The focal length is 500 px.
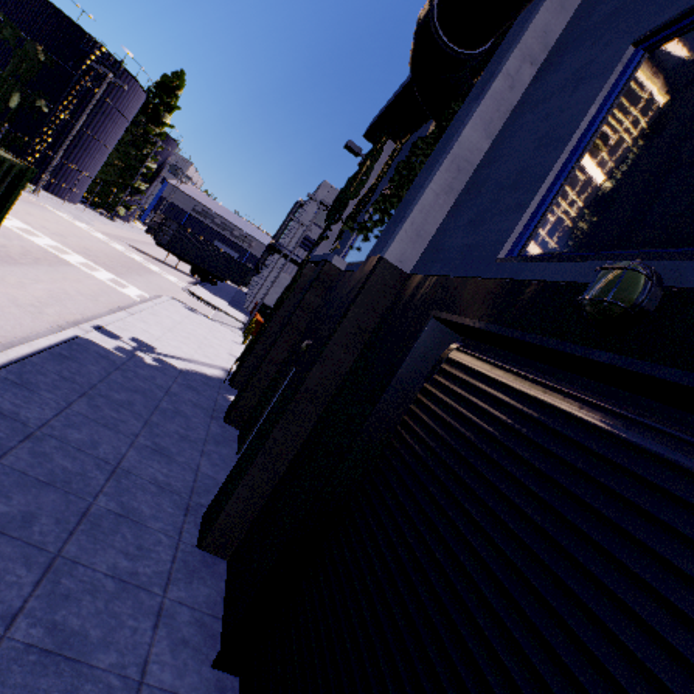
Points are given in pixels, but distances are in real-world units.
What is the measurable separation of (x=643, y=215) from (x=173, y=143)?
232ft

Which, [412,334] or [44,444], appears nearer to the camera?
[412,334]

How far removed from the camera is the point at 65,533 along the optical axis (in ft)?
20.2

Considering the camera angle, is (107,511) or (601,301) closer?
(601,301)

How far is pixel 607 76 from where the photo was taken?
4.76 metres

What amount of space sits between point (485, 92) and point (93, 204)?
188 ft

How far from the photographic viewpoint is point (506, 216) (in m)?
5.13

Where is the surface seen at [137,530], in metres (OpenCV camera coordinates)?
(-2.78, 2.44, 6.95)

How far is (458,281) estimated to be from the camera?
17.6 feet

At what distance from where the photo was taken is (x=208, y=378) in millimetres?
16473

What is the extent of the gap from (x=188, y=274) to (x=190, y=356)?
35367mm

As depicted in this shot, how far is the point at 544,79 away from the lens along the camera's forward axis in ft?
21.5

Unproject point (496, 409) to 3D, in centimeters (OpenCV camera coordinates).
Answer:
(121, 49, 393)

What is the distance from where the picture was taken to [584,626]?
7.64 ft

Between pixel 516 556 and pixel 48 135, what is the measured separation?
48.0 m

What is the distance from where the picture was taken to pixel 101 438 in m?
8.76

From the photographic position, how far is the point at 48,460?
24.0ft

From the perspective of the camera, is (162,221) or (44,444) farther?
(162,221)

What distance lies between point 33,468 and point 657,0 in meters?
9.14

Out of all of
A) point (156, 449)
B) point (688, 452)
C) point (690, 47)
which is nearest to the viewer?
point (688, 452)

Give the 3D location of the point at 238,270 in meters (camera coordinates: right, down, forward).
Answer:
(-11.22, -8.09, 53.07)

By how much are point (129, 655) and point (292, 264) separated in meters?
47.1

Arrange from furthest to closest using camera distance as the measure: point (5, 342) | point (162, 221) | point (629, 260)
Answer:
point (162, 221) > point (5, 342) > point (629, 260)
